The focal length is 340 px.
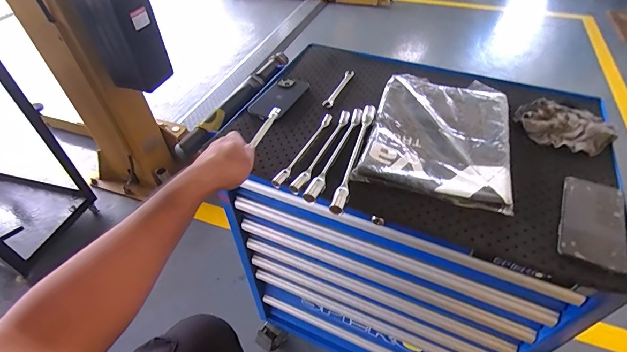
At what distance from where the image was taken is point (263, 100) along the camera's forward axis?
0.710m

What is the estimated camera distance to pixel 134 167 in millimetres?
1818

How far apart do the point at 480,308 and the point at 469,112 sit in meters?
0.379

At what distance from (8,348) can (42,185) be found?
2.064 meters

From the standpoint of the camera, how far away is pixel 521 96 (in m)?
0.707

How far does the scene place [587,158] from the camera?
0.581 metres

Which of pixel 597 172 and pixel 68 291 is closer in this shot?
pixel 68 291

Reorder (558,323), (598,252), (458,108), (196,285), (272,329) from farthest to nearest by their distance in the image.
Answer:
(196,285), (272,329), (458,108), (558,323), (598,252)

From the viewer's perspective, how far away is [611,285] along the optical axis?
1.398ft

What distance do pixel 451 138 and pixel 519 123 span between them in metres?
0.151

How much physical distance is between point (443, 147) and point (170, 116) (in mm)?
2336

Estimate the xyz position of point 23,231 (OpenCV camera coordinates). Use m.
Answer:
(-1.400, 0.270, 1.636)

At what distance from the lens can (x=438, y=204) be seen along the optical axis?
0.524 metres

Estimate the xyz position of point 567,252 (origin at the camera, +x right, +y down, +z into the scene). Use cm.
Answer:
(34.2, 10.3, 45.6)

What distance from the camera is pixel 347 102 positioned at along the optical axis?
717mm

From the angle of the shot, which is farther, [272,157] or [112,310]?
[272,157]

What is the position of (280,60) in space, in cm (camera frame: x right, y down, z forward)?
(-9.0, -31.3, 91.7)

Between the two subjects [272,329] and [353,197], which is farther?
[272,329]

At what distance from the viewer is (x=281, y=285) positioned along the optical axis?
95.0cm

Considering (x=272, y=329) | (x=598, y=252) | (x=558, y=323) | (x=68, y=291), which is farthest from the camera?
(x=272, y=329)

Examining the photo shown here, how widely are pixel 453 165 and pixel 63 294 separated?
55.4cm

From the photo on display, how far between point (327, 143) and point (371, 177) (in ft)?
0.367

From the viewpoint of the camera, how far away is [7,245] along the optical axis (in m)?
1.617
